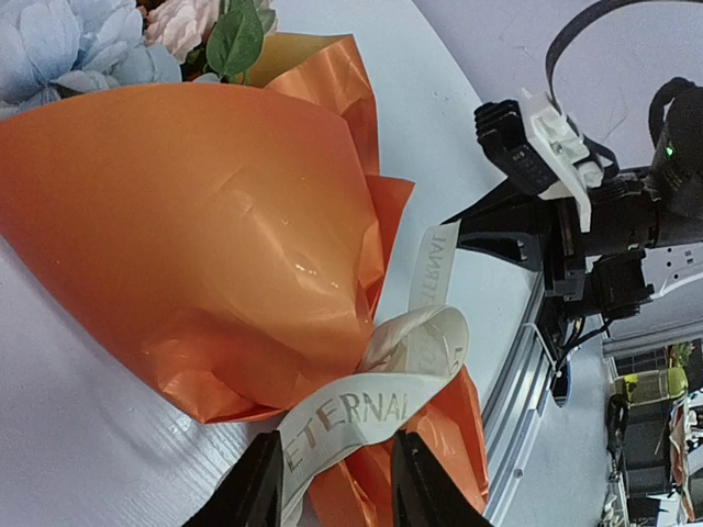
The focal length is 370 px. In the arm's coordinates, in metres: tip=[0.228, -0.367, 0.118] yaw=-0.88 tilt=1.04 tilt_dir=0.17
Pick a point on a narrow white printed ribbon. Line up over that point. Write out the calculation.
Narrow white printed ribbon: pixel (415, 354)
Spot straight below the gripper: (233, 428)
Error right in the picture ≈ 0.074 m
Error up in the picture ≈ 0.036 m
Picture right, in the arm's axes = (cos(yaw), sin(yaw)) = (cos(-0.88), sin(-0.88)) = (0.637, -0.771)
Picture up, in the arm's axes = (-sin(yaw), cos(yaw)) = (0.771, 0.637)
Move = error right × picture right + error up × picture up = 0.074 × (0.637, -0.771) + 0.036 × (0.771, 0.637) = (0.075, -0.034) m
Goal = tip + move = (0.228, -0.367) + (0.075, -0.034) = (0.303, -0.401) m
Distance to move = √(0.075² + (-0.034)²) = 0.082 m
Lined up to begin with (within 0.02 m)? 0.082 ≥ 0.02, so no
